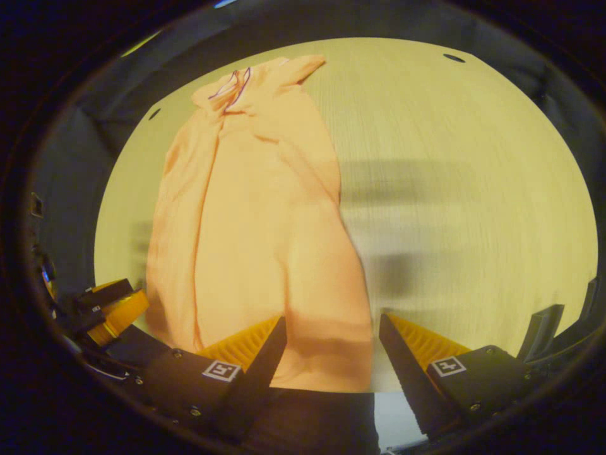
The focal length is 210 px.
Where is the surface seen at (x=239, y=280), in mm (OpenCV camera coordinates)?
(-55, 51, 162)

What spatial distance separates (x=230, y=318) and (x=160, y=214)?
164mm

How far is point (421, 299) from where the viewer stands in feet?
0.401

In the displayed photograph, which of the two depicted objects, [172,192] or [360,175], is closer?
[360,175]

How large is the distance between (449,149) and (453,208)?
7.1 centimetres

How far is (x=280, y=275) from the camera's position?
0.502 feet

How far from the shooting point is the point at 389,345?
10.7 centimetres

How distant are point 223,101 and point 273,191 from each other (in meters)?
0.208

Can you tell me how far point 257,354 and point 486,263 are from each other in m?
0.179

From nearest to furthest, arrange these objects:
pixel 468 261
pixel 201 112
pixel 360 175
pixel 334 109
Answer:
pixel 468 261, pixel 360 175, pixel 334 109, pixel 201 112

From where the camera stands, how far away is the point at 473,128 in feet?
0.451

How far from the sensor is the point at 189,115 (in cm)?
28.3

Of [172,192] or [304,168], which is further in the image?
[172,192]

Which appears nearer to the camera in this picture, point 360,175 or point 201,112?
point 360,175

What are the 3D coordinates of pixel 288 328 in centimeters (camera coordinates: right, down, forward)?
(-1.4, 9.0, 14.1)

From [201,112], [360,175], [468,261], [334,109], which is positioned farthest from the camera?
[201,112]

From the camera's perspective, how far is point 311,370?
12.7 centimetres

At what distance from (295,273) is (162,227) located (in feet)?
0.575

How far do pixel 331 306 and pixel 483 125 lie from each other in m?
0.278

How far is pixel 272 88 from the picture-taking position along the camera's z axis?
0.723 ft

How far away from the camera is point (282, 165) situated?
0.176 m

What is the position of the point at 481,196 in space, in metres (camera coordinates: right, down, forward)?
(0.153, -0.032, 0.123)

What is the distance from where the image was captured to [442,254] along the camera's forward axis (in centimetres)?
12.5
